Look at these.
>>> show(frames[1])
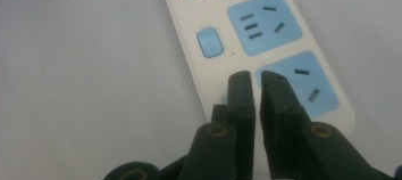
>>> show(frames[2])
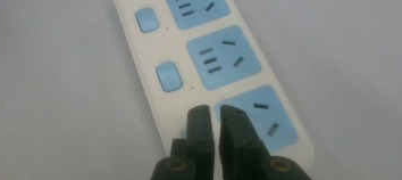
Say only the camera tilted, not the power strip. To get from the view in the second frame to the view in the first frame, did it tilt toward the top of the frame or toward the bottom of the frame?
toward the bottom of the frame

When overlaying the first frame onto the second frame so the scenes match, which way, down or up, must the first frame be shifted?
down

